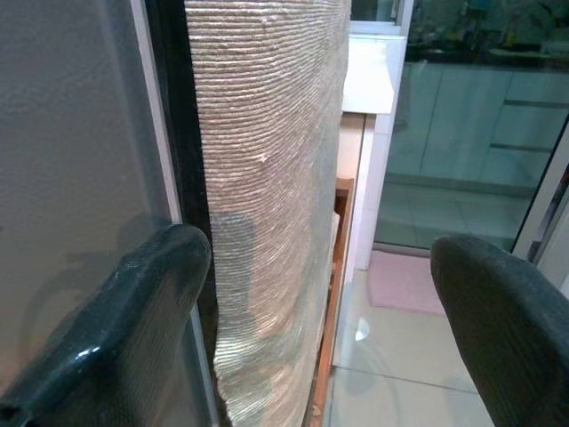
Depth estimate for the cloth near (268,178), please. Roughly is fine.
13 cm
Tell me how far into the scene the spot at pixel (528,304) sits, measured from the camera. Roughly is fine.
6 cm
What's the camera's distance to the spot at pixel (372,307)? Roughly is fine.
120 cm
